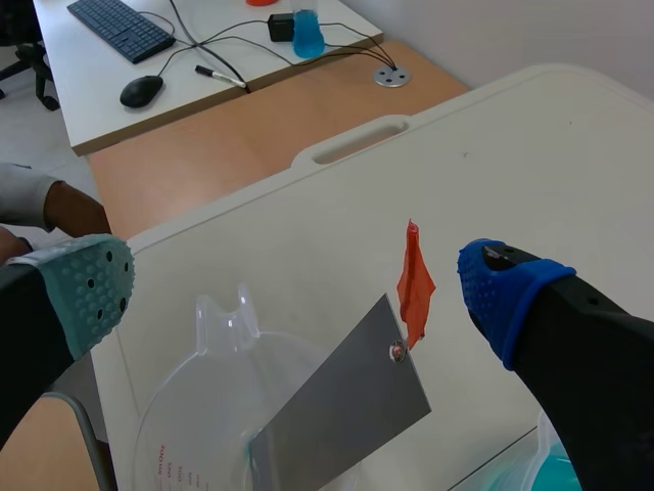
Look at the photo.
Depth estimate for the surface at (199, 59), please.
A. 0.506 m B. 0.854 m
B
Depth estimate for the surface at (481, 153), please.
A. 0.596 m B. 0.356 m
B
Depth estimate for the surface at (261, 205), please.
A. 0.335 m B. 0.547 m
A
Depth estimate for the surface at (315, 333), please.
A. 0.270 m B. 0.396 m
A
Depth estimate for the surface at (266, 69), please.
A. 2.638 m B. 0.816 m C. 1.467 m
B
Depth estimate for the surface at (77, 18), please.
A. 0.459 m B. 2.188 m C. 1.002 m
C
